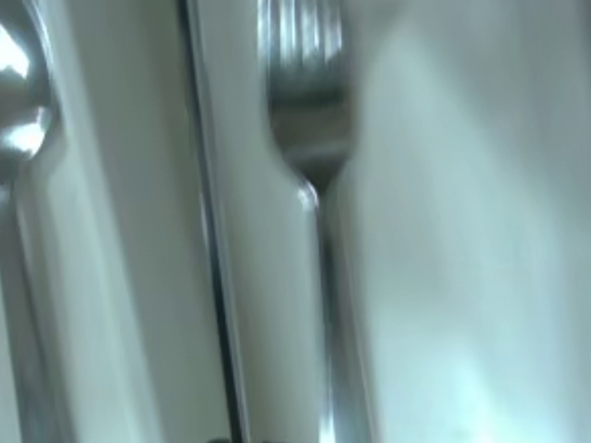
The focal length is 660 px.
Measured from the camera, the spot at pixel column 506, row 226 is 0.187m away.
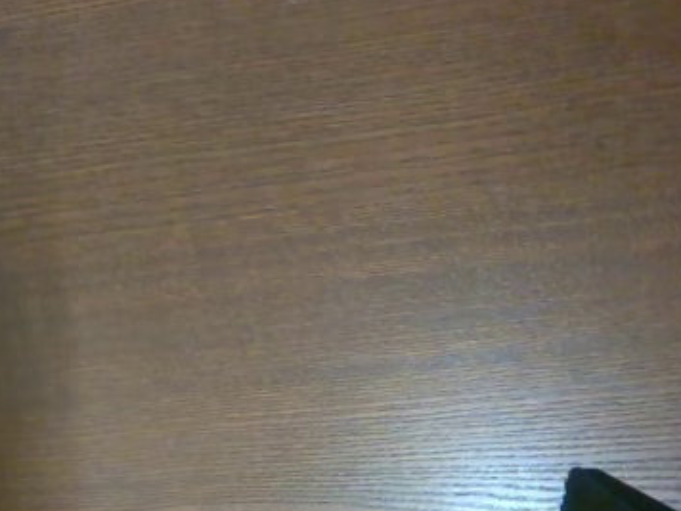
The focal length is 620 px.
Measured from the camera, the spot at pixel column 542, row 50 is 0.299m away.
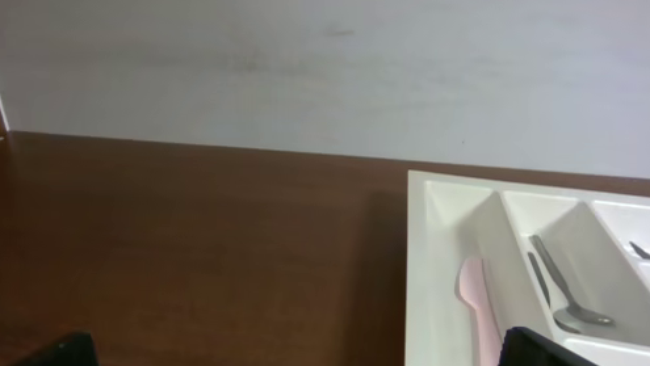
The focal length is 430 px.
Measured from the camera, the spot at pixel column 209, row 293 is 0.349m away.
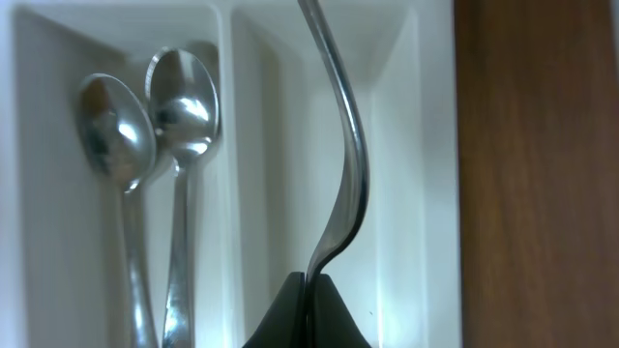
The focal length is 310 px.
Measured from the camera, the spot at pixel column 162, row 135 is 0.188m away.
